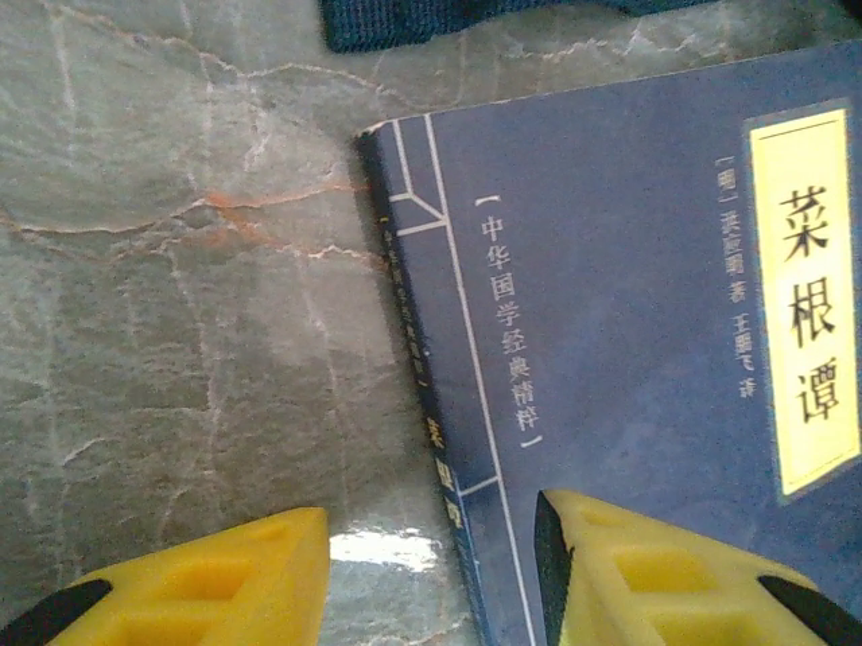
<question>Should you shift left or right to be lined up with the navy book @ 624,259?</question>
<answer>right</answer>
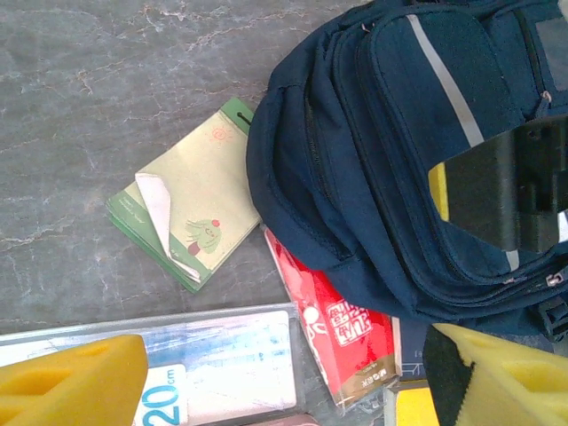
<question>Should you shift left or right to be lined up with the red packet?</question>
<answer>right</answer>
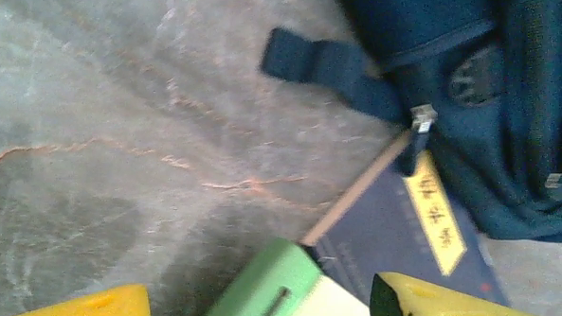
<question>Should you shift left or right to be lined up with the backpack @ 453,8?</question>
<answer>right</answer>
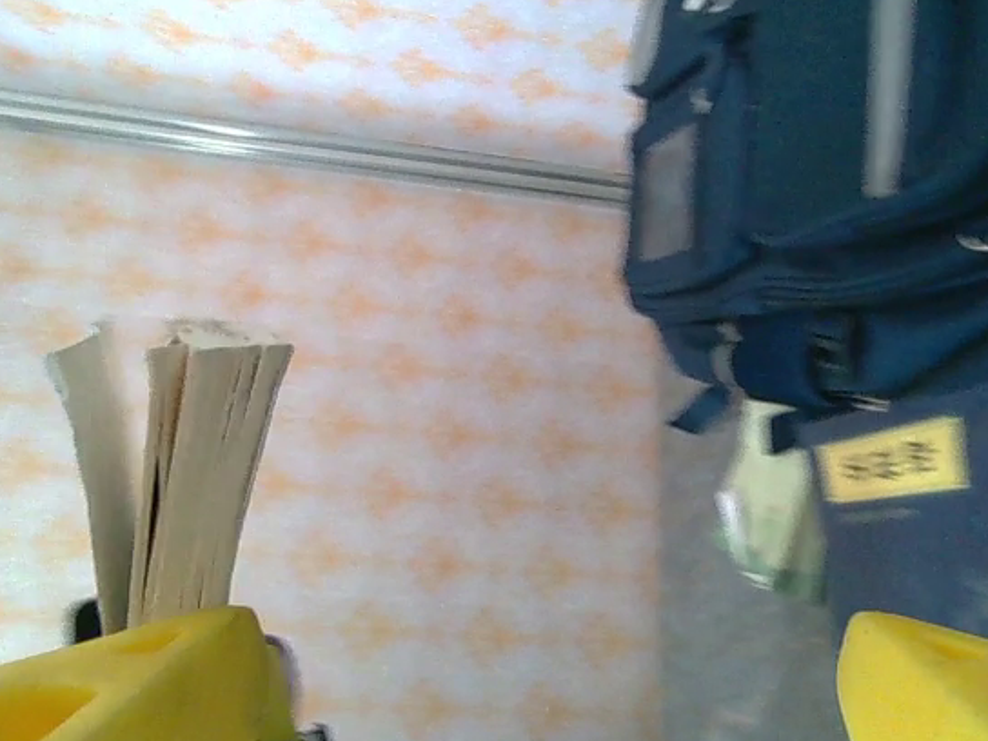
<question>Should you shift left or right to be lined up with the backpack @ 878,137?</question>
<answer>right</answer>
